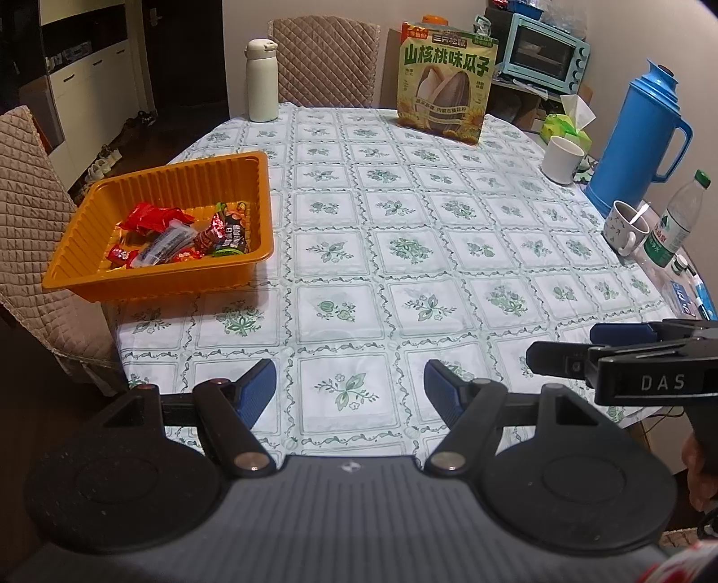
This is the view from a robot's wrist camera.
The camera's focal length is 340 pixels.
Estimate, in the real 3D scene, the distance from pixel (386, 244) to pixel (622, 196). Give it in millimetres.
521 millimetres
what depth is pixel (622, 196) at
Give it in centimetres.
48.9 centimetres
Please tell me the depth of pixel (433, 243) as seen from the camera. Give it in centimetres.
42.1 centimetres
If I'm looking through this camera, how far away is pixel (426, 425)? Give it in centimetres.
26.7 centimetres
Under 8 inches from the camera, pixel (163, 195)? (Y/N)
N
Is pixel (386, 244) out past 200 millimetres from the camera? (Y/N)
Y
